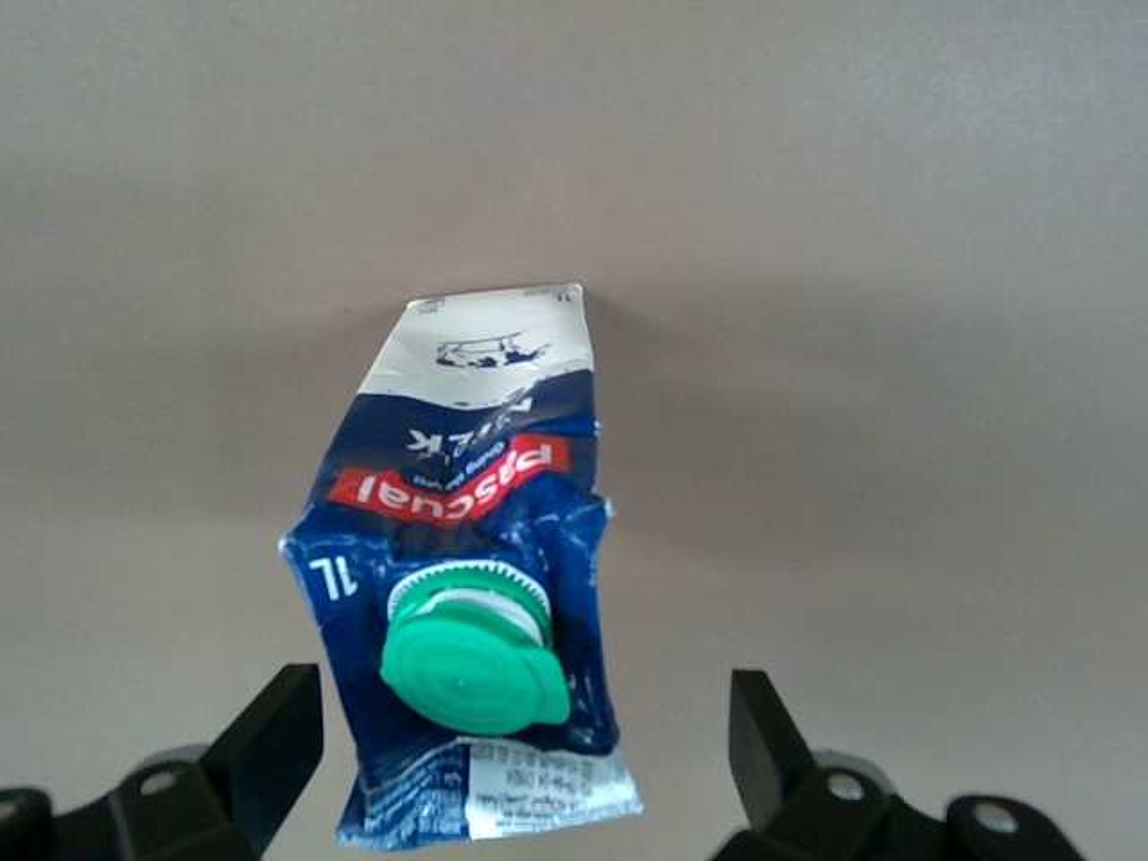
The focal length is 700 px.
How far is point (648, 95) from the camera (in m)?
0.26
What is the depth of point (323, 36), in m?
0.25
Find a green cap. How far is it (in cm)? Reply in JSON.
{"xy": [469, 659], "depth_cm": 12.0}
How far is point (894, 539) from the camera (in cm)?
35.2
